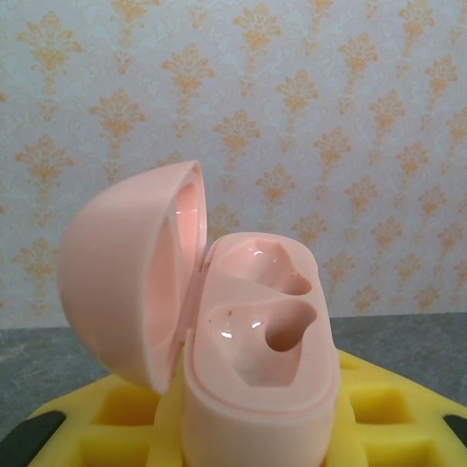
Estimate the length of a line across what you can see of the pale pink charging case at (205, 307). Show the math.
Physical size ≈ 4.7 cm
Opposite edges: (105, 191), (326, 447)
Size in the image = √((326 - 105)² + (447 - 191)²) = 338 px
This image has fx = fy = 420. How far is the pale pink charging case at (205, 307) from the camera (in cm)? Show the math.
Depth = focal length × physical size / size in the image = 420 × 4.7 / 338 = 5.8 cm
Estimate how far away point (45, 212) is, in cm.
48.1
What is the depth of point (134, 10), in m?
0.430
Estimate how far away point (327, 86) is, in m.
0.536
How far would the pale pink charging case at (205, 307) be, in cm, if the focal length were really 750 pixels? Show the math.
Depth = focal length × physical size / size in the image = 750 × 4.7 / 338 = 10.4 cm
